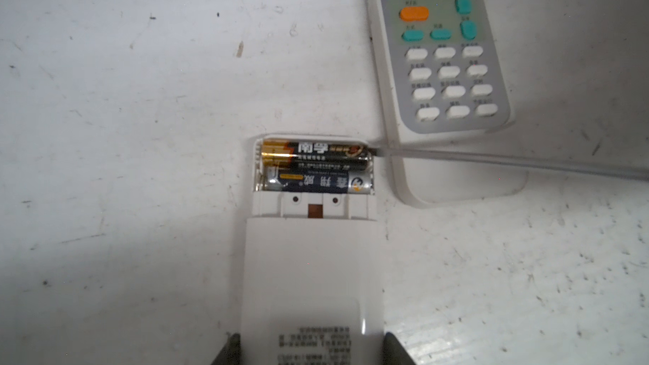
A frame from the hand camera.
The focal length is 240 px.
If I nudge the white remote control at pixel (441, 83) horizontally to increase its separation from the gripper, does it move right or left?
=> right
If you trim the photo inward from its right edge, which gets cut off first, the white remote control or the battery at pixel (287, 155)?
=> the white remote control
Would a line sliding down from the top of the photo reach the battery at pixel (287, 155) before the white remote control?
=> no
